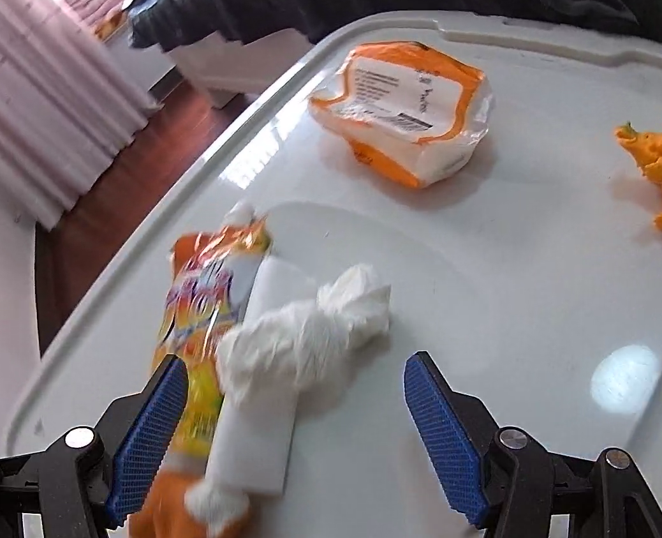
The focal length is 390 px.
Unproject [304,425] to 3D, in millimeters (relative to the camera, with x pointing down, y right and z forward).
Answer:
(75, -12, 177)

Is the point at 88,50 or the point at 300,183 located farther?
the point at 88,50

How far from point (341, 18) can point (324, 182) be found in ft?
1.02

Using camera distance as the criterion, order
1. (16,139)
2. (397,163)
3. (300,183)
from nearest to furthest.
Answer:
(397,163) < (300,183) < (16,139)

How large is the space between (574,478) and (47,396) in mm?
394

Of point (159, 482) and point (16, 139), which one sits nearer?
point (159, 482)

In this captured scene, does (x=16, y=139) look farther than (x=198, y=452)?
Yes

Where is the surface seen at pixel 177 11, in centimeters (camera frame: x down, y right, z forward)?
(-56.4, -32.2, 67.4)

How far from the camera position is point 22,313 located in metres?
0.95

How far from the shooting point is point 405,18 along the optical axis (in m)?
0.33

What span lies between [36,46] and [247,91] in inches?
43.15

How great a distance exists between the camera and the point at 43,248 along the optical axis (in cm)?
138.6

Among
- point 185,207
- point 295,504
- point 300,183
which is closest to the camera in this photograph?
point 295,504

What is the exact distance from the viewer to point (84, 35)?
125.7 cm

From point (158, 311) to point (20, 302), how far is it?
3.694ft

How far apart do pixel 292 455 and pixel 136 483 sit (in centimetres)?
11.4

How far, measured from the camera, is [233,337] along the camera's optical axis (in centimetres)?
15.1

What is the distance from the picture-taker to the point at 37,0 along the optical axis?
1.01 m

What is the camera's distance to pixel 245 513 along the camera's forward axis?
15.0cm

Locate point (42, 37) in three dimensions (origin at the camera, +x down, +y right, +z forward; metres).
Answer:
(-0.995, -1.200, 1.110)

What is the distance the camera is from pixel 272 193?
0.927 feet

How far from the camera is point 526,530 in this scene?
0.05m

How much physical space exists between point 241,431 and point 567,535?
0.14 metres
